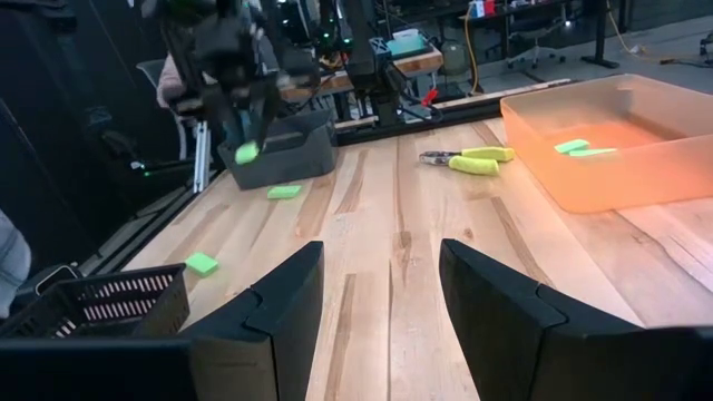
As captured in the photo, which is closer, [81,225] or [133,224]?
[81,225]

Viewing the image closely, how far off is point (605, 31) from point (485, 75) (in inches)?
55.17

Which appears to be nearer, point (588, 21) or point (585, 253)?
point (585, 253)

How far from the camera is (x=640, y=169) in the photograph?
338 mm

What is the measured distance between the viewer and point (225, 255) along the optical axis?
18.01 inches

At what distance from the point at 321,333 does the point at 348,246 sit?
0.13 metres

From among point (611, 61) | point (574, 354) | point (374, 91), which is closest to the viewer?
point (574, 354)

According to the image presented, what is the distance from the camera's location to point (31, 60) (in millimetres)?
2324

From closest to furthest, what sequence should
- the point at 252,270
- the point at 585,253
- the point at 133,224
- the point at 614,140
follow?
the point at 585,253, the point at 252,270, the point at 614,140, the point at 133,224

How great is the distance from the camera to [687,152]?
327 mm

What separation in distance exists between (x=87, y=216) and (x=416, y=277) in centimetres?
300.6

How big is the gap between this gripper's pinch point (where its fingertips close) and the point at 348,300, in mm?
236

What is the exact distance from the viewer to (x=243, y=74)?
1.376ft

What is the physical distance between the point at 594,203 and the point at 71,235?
9.896ft

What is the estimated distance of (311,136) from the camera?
0.59 metres

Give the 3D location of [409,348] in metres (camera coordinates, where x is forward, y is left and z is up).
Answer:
(0.272, -0.040, -0.110)

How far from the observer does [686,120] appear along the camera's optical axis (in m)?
0.43

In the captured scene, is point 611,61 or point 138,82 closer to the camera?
point 138,82

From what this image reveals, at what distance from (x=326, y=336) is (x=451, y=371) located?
0.342ft

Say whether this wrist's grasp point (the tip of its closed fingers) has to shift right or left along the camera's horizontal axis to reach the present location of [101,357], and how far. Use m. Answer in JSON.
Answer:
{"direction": "left", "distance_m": 0.035}

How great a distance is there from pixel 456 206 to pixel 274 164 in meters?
0.31

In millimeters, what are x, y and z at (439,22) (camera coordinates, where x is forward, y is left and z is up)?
(4367, -1008, 2156)

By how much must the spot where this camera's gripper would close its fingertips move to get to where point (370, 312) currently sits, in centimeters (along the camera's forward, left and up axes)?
(20.5, -0.2, -7.7)

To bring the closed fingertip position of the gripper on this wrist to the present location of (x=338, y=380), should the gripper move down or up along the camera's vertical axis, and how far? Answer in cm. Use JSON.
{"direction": "down", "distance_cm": 11.0}

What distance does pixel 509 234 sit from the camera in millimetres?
366

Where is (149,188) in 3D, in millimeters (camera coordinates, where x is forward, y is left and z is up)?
(3268, 1860, 115)

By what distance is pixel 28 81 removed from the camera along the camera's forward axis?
2279 mm
